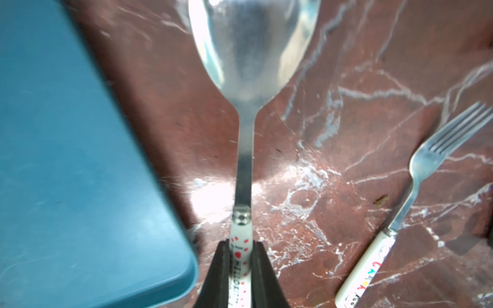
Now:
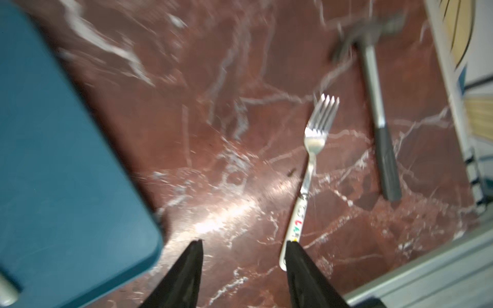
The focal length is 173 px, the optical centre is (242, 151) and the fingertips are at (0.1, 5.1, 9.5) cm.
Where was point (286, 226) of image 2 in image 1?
[354, 261]
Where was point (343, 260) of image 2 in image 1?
[408, 302]
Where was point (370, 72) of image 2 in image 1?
out of view
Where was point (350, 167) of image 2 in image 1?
[458, 202]
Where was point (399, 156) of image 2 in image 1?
out of view
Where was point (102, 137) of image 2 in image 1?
[120, 122]
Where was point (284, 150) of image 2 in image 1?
[378, 170]
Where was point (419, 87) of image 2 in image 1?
out of view
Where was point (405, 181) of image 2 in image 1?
out of view
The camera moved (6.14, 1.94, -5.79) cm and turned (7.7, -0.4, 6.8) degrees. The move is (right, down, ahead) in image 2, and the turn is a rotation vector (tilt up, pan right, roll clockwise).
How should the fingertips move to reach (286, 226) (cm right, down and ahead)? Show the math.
Match in image 1: (354, 261)
Lens distortion: small
With the camera's turn undone = (354, 261) rotated by (-7.7, 0.4, -6.8) degrees = (382, 281)
Shift in x = 382 - 286 = 96 px
Pixels from centre = 382 - 242 = 140 px
Depth = (focal length * move right - pixels from centre * move ahead) / shift = (173 * 6.14 - 140 * (-5.79)) / 96 = (1062.22 - (-810.6)) / 96 = 1872.82 / 96 = 19.5 cm
Right of the camera: about 4.9 cm
Down from the camera: about 7.8 cm
From the fingertips = (right, down, depth) - fingertips = (4.9, 7.8, 19.5) - (0.1, 5.1, 9.5) = (4.8, 2.7, 10.0) cm
Would the fingertips close on that exact spot? no
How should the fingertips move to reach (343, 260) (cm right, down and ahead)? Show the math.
Match in image 1: (408, 302)
Lens distortion: small
With the camera's turn undone = (408, 302) rotated by (-7.7, 0.4, -6.8) degrees = (454, 325)
Shift in x = 454 - 343 = 111 px
Pixels from centre = 454 - 242 = 212 px
Depth = (focal length * move right - pixels from centre * move ahead) / shift = (173 * 6.14 - 212 * (-5.79)) / 111 = (1062.22 - (-1227.48)) / 111 = 2289.7 / 111 = 20.6 cm
Right of the camera: about 12.0 cm
Down from the camera: about 12.0 cm
From the fingertips = (right, down, depth) - fingertips = (12.0, 12.0, 20.6) - (0.1, 5.1, 9.5) = (11.9, 6.9, 11.1) cm
Would the fingertips close on that exact spot? no
